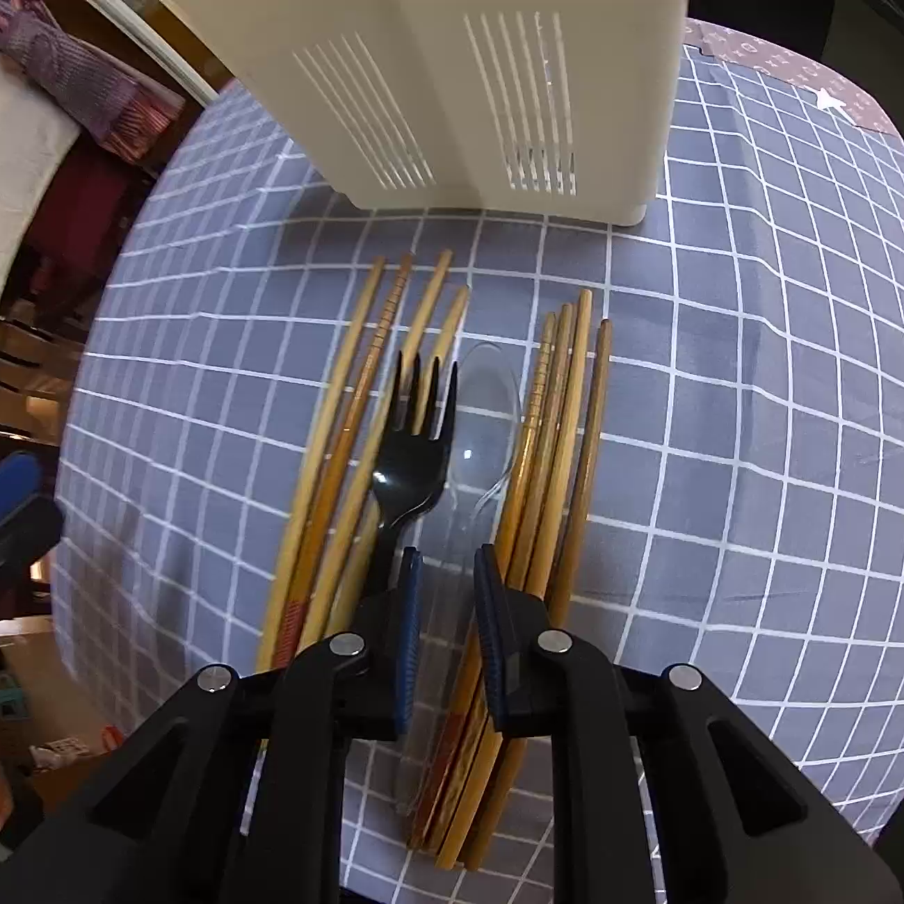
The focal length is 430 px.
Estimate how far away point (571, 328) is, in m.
0.163
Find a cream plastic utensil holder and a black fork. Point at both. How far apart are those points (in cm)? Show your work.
Cream plastic utensil holder: at (535, 108), depth ≈ 8.5 cm
Black fork: at (412, 462), depth ≈ 16.6 cm
Gap across the image ≈ 10.4 cm
Depth gap = 16.6 - 8.5 = 8.1 cm
Total distance = √(gap across the image² + depth gap²) = √(10.4² + 8.1²) = 13.2 cm
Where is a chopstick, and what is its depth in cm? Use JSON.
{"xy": [307, 475], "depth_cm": 18.2}
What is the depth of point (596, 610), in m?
0.149
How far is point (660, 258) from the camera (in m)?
0.158
